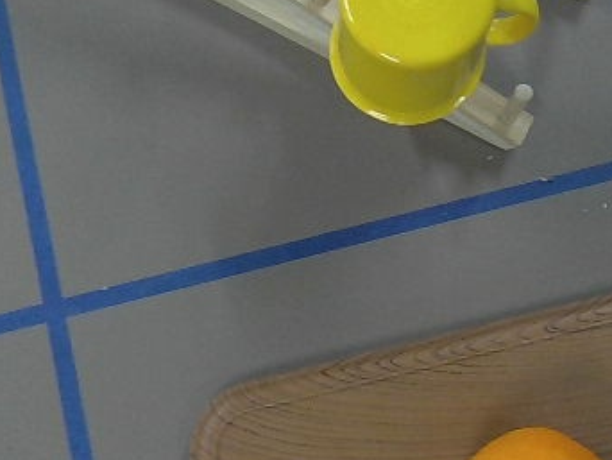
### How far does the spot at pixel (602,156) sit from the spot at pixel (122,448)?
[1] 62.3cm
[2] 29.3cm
2

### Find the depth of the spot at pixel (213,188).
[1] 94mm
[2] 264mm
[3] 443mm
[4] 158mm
3

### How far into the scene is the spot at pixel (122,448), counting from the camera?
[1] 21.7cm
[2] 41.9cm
2

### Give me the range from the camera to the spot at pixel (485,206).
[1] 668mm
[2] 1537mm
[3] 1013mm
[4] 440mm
4

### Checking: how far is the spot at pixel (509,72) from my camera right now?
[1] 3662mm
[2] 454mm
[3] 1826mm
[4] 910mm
2

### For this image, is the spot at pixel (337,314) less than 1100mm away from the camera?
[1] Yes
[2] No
1

